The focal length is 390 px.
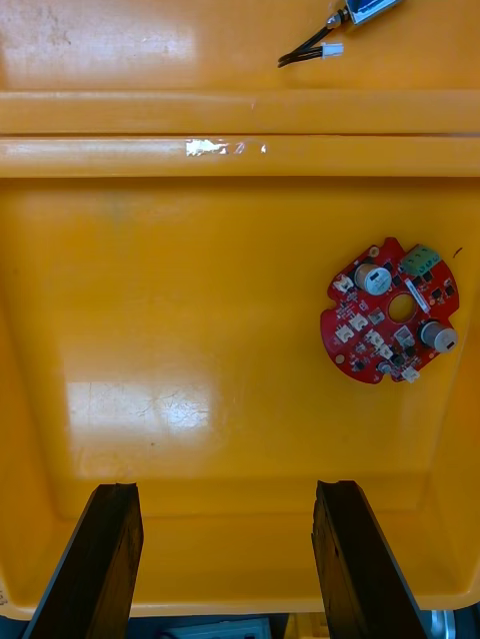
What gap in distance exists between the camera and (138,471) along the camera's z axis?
301mm

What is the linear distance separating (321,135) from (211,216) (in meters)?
0.09

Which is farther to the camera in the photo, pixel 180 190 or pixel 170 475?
pixel 170 475

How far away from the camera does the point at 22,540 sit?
0.888ft

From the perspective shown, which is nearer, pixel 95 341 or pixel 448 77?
pixel 448 77

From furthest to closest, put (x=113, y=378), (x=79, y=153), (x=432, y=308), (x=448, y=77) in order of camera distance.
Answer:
(x=113, y=378)
(x=432, y=308)
(x=448, y=77)
(x=79, y=153)

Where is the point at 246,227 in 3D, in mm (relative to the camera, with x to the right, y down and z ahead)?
(9, -48, 229)

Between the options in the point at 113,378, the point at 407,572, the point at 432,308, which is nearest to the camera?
the point at 432,308

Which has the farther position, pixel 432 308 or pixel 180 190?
pixel 432 308

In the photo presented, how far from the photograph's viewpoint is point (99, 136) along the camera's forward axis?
5.96 inches

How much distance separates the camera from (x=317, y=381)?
0.27 meters

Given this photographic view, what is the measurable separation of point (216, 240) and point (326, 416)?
0.15m

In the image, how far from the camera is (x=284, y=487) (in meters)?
0.31

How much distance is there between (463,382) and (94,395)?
0.26m

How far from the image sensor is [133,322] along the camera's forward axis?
252 millimetres

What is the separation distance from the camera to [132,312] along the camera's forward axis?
0.25 m

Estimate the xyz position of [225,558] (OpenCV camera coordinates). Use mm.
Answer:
(-4, 187, 292)

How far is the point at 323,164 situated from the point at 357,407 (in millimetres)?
188

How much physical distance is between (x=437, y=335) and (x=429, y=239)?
59 mm

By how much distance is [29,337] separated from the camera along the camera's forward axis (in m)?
0.25

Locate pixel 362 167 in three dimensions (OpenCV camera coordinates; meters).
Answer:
(0.053, -0.057, 0.157)

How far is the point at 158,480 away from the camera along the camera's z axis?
30.6 cm

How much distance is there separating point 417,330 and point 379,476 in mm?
134
